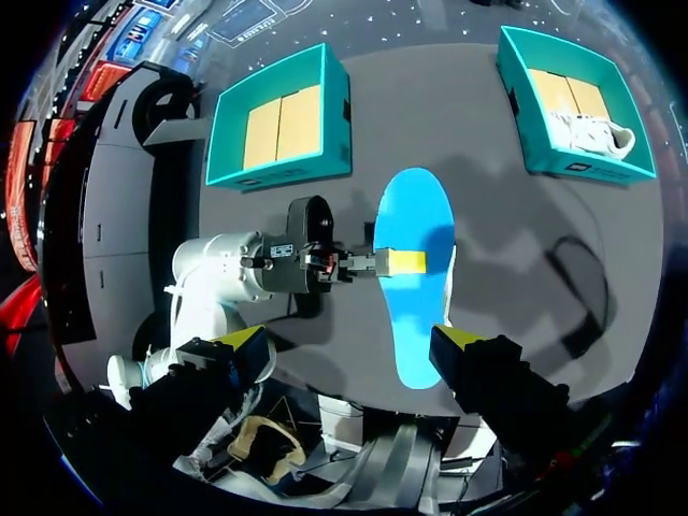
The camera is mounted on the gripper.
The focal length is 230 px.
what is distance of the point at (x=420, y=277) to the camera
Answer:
8.9 inches.
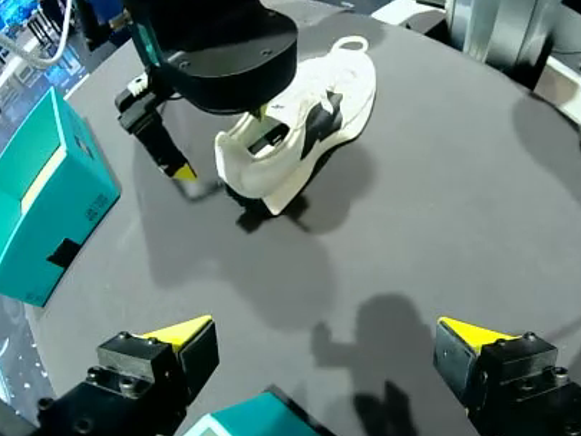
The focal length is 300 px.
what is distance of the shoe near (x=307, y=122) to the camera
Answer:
13.5 inches.
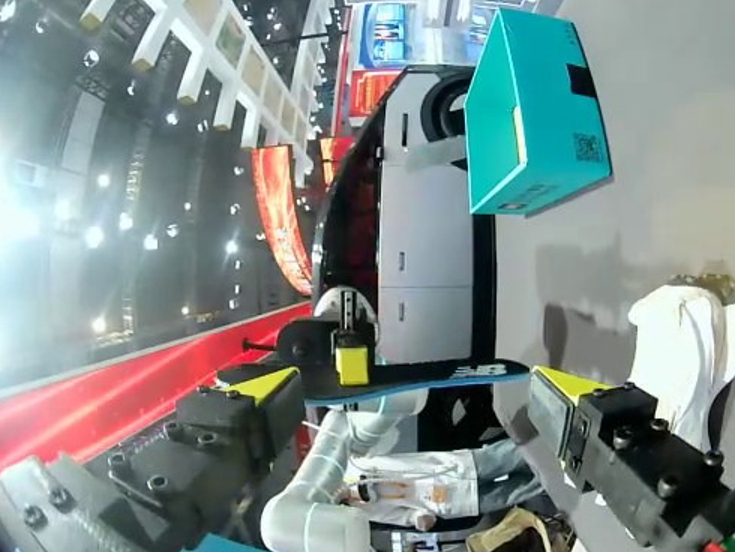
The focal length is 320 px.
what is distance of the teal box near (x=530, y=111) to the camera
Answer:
13.4 inches.
